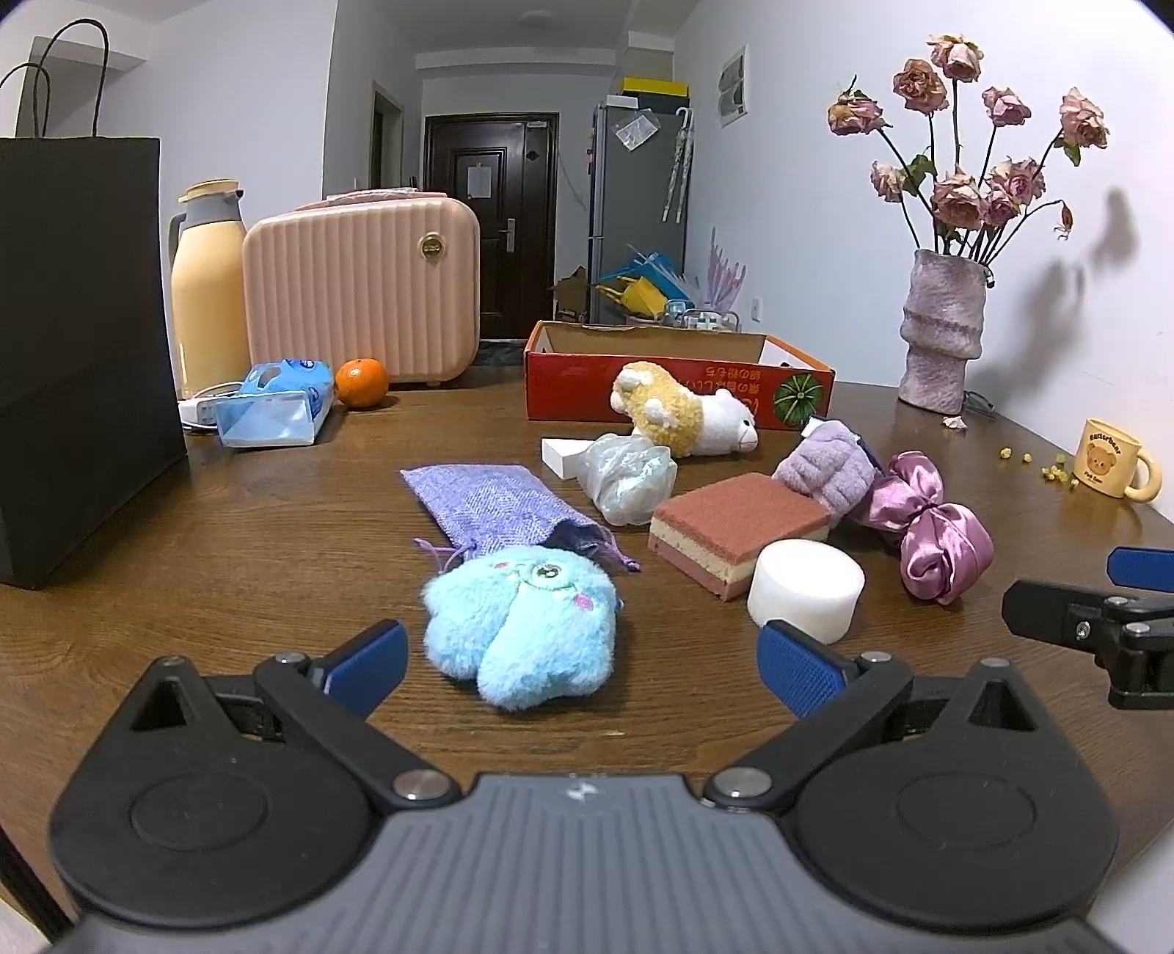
Ignore everything else; how wide is the plastic bag at (629, 475) in centimetres? Write numbers in words.

six centimetres

Say which is nearer to the lens: the plastic bag at (629, 475) or the white foam cylinder.

the white foam cylinder

What's the spatial distance between the purple cloth pouch at (486, 508) and the plastic bag at (629, 475) in centimetres? Write numbers in words.

ten centimetres

